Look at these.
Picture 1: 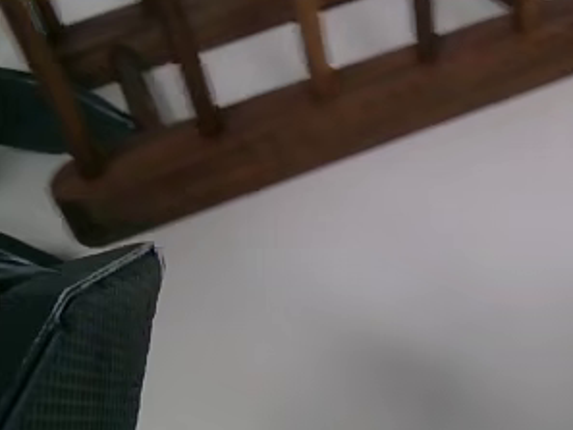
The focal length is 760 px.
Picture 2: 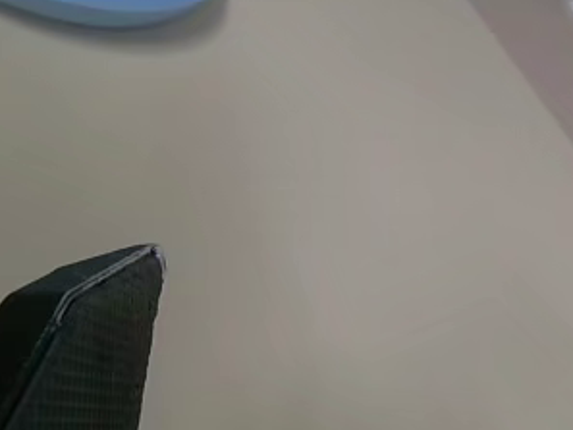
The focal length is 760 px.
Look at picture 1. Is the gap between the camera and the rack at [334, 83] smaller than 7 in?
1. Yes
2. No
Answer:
2. No
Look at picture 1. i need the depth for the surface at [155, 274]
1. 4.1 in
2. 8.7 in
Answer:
1. 4.1 in
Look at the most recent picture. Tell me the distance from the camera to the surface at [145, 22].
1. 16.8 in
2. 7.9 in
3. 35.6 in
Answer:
1. 16.8 in
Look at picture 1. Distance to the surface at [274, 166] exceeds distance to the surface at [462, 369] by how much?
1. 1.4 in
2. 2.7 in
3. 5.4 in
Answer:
2. 2.7 in
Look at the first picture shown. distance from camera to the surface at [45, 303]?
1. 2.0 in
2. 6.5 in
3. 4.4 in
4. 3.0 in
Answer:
4. 3.0 in
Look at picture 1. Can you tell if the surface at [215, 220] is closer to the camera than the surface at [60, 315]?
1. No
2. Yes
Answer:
1. No
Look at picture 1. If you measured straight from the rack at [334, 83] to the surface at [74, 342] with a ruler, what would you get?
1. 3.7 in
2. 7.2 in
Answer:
2. 7.2 in
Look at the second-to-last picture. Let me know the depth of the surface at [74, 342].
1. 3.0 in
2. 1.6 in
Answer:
1. 3.0 in
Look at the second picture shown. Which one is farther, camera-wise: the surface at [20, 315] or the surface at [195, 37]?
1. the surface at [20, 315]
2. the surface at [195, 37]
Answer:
2. the surface at [195, 37]
